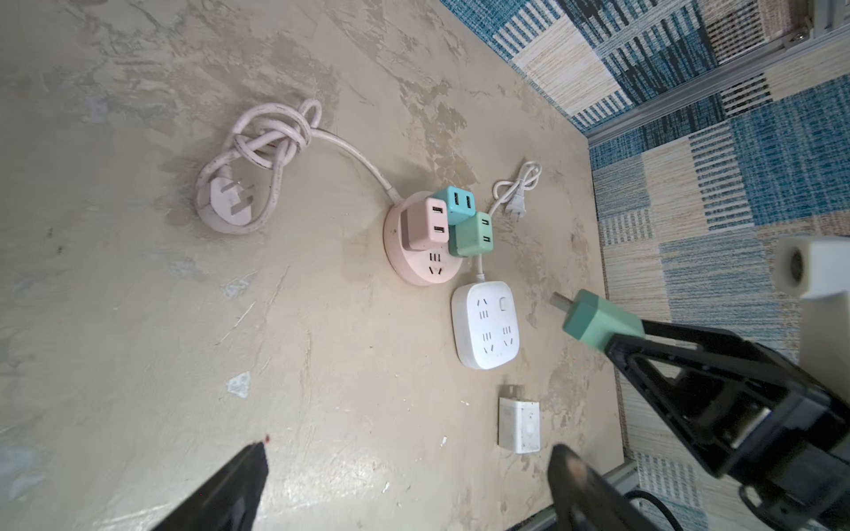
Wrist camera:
For the fingertips, which is closer: the plug at (426, 214) or the white power strip at (482, 303)? Answer: plug
